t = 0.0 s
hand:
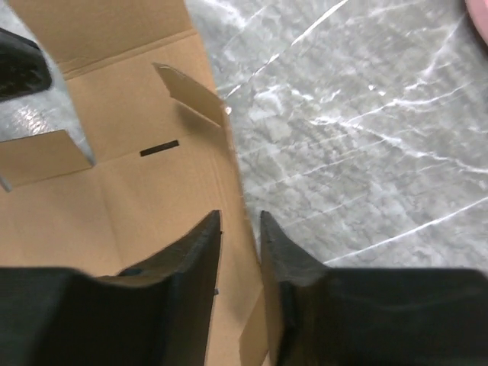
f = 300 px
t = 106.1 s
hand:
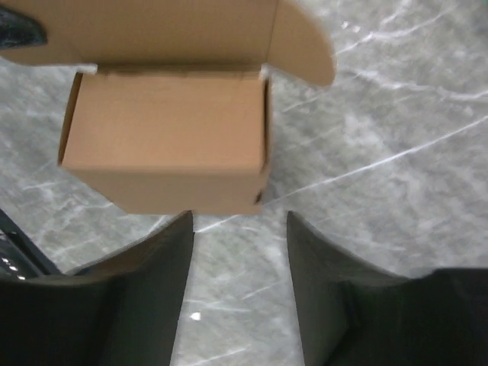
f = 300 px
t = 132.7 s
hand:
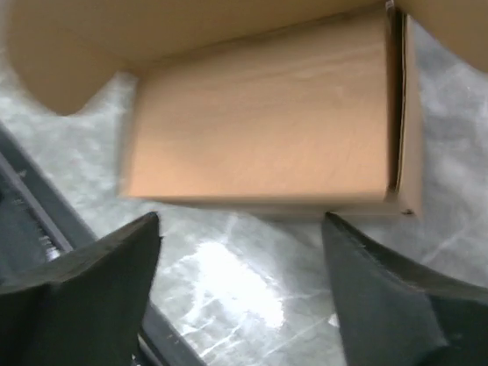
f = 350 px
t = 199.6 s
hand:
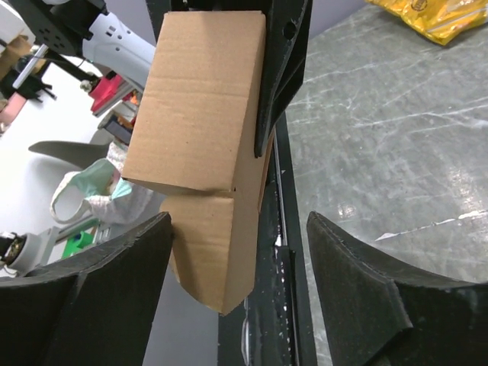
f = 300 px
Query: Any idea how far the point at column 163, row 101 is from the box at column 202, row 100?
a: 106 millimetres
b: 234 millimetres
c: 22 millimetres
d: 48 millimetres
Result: c
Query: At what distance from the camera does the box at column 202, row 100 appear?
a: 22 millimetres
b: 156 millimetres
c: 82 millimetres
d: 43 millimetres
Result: b
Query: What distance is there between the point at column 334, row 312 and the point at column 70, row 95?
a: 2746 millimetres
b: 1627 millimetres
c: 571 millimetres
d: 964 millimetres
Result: a
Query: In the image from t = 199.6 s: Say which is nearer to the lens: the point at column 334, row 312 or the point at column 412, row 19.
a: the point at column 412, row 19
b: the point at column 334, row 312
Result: b
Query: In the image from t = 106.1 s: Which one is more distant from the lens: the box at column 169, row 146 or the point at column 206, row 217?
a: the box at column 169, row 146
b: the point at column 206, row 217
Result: b
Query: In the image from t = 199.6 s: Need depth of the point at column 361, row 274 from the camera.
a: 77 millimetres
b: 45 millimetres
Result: a
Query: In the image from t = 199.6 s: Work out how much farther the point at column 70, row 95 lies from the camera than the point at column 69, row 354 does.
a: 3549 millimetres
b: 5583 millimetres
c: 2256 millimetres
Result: c
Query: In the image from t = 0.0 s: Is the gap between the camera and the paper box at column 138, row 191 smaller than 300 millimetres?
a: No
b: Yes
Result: b
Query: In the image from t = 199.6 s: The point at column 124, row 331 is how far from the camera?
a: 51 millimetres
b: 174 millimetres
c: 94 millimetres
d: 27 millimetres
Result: c
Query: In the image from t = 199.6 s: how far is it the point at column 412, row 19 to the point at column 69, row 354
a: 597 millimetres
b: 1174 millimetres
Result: a
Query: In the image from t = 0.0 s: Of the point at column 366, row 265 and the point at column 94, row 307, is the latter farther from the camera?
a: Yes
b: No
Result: b
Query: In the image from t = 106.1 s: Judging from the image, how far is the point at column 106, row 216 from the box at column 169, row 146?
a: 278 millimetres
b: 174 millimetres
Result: b
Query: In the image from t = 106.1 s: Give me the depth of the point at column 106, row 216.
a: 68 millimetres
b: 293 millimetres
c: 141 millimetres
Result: b
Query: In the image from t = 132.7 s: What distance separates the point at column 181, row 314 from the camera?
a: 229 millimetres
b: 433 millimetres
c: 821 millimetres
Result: a
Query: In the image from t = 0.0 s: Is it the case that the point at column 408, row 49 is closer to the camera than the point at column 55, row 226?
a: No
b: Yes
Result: a
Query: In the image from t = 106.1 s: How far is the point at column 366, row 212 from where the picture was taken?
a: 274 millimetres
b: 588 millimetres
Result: a
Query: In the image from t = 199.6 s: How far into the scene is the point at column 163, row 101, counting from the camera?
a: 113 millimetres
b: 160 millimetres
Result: b
